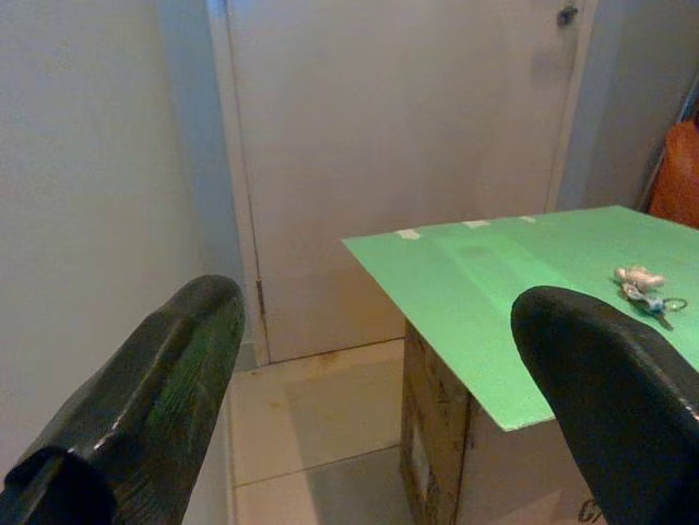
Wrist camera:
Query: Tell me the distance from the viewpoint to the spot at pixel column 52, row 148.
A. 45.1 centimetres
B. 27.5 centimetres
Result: B. 27.5 centimetres
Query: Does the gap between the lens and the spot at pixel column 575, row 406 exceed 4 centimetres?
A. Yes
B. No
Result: A. Yes
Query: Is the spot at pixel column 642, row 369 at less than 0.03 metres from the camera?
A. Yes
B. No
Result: B. No
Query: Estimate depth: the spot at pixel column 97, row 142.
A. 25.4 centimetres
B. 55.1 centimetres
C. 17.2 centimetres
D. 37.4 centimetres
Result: D. 37.4 centimetres
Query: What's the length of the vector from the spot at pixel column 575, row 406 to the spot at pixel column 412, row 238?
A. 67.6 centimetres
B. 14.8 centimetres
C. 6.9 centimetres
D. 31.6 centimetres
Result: A. 67.6 centimetres
